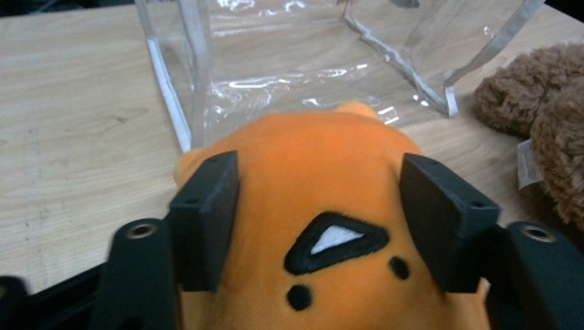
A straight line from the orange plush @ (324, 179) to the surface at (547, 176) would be 189 mm long.
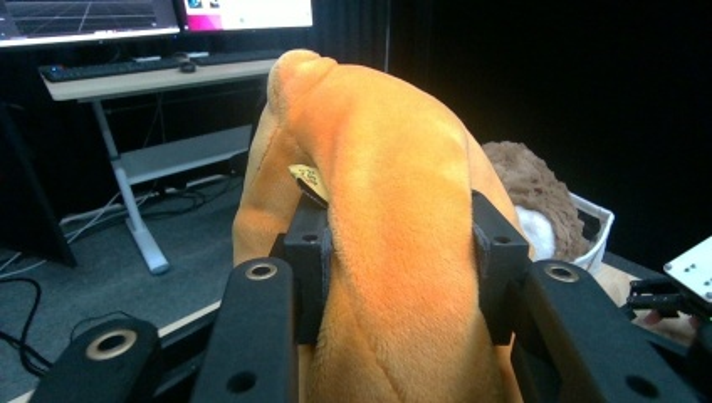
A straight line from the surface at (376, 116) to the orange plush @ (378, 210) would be 28 mm long.
